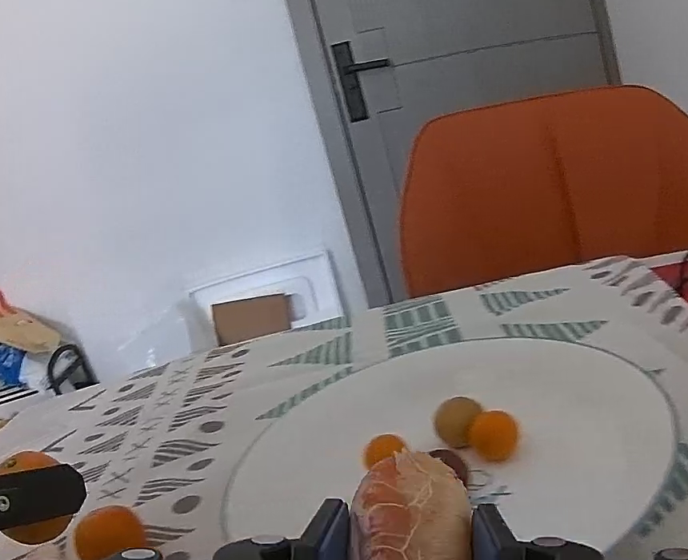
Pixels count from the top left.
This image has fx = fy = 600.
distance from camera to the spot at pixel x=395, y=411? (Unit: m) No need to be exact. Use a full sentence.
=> Looking through the camera, the spot at pixel x=395, y=411 is about 0.32 metres away.
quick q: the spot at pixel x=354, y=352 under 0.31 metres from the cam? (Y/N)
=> N
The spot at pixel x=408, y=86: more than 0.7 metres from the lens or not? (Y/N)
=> Y
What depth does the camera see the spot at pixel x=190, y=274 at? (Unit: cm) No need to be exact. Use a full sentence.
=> From the lens, the spot at pixel x=190, y=274 is about 181 centimetres away.
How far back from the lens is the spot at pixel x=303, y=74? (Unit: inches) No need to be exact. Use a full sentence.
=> The spot at pixel x=303, y=74 has a depth from the camera of 64 inches.
